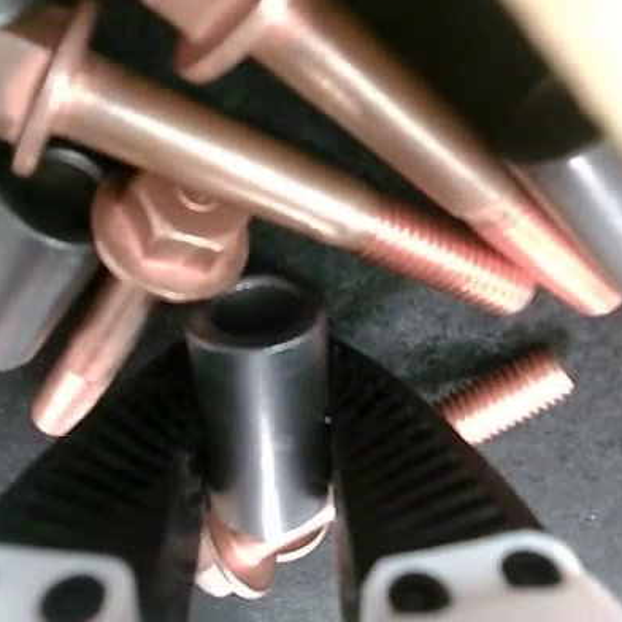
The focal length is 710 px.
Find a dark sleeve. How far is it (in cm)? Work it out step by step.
Pixel: (256, 416)
Edges: (256, 273), (262, 541)
Apparent span = √((262 − 256)² + (541 − 273)²) = 268 px
True span ≈ 4.1 cm
Distance = focal length × true span ÷ apparent span = 710 × 4.1 ÷ 268 = 10.9 cm
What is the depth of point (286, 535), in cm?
11.0
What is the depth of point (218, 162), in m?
0.080
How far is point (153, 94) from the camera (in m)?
0.077
